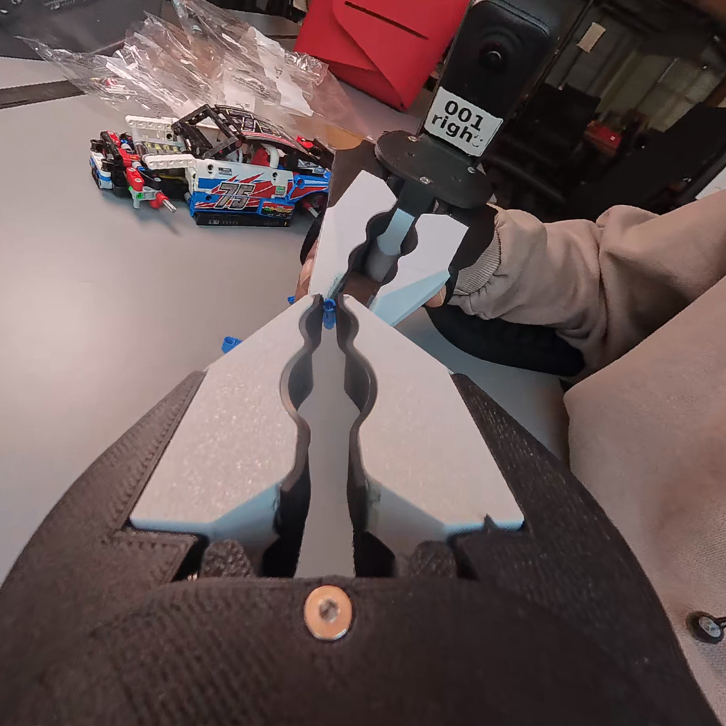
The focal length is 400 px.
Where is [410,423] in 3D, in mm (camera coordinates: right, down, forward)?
(9, 12, 85)

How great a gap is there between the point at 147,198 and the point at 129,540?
327 mm

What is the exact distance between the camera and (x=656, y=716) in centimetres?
4.8

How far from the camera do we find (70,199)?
0.286m

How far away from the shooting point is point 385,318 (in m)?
0.172

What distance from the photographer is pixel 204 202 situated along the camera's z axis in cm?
33.5

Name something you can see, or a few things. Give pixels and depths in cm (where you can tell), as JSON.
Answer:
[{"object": "pin", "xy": [328, 313]}, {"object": "partly built car", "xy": [214, 178], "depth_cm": 32.5}]

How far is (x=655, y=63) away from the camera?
479.6 centimetres

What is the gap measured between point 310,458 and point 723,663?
0.208 meters

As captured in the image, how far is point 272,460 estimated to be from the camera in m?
0.075

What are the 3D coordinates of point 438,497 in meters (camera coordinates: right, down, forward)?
(0.012, 0.022, 0.071)

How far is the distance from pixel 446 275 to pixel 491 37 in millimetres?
111

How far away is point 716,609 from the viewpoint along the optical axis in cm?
21.6

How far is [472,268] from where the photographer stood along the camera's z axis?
1.090ft

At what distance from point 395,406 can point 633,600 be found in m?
0.047
